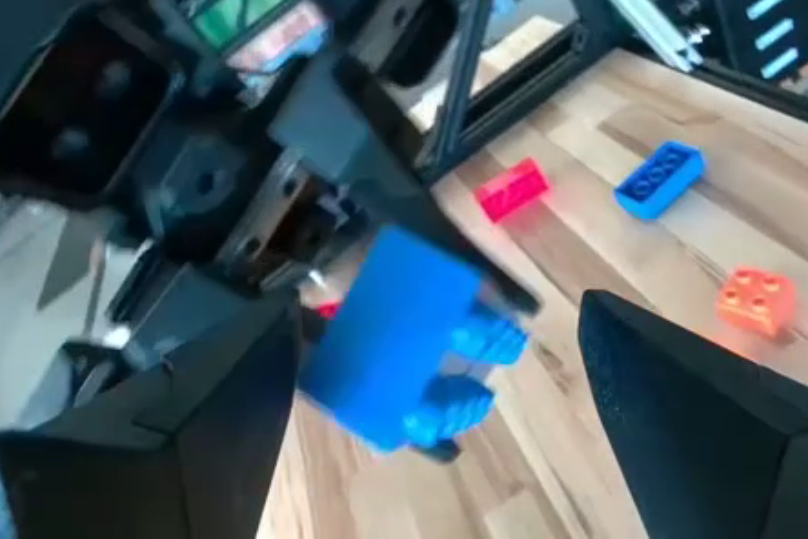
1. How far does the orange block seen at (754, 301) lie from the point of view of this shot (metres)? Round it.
0.35 m
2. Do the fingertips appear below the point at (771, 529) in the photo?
no
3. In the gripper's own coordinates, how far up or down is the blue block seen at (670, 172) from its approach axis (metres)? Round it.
down 0.07 m
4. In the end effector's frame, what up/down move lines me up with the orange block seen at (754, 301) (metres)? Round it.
down 0.11 m
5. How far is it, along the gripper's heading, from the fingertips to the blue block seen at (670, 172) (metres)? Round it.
0.35 m
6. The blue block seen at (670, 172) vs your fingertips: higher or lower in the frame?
higher
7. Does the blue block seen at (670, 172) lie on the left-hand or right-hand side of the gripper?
right
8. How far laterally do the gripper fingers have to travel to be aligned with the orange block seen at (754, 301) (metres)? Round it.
right 0.21 m
